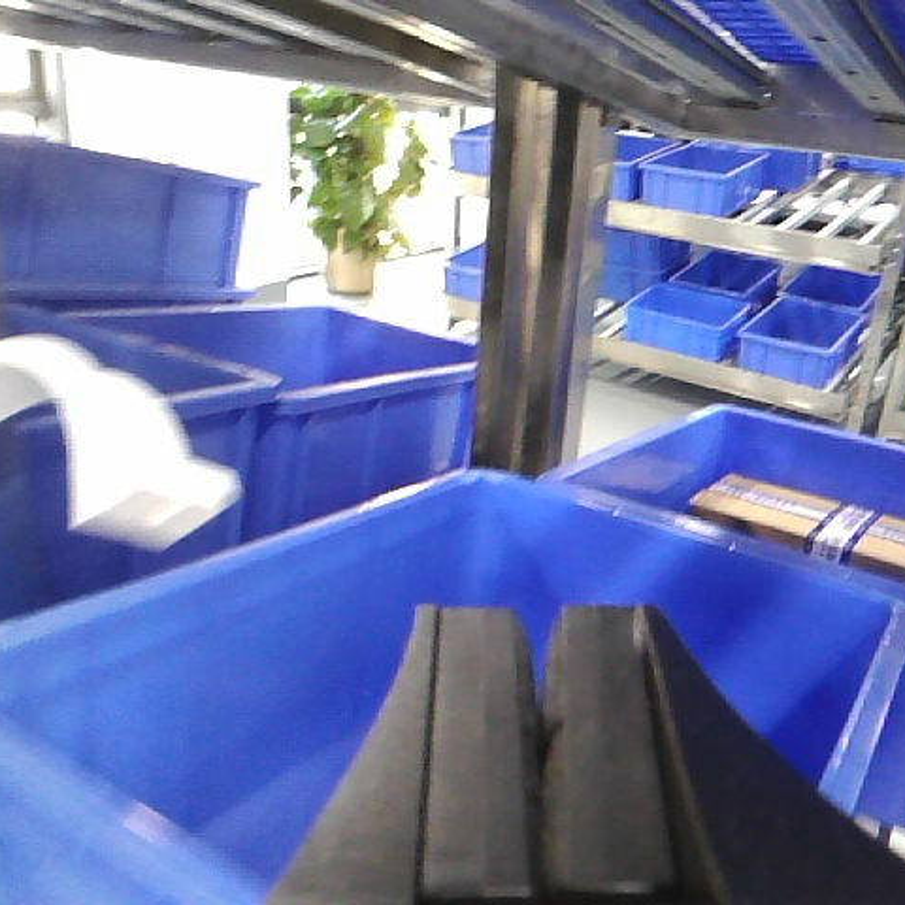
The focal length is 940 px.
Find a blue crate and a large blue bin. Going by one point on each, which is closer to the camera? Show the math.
Blue crate: at (146, 743), depth ≈ 45.7 cm
Large blue bin: at (82, 217), depth ≈ 112.0 cm
Depths: 45.7 < 112.0
Answer: blue crate
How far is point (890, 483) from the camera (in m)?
1.015
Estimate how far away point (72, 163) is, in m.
1.089
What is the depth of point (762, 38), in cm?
81.9
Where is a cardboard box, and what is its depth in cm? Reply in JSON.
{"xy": [821, 526], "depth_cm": 95.1}
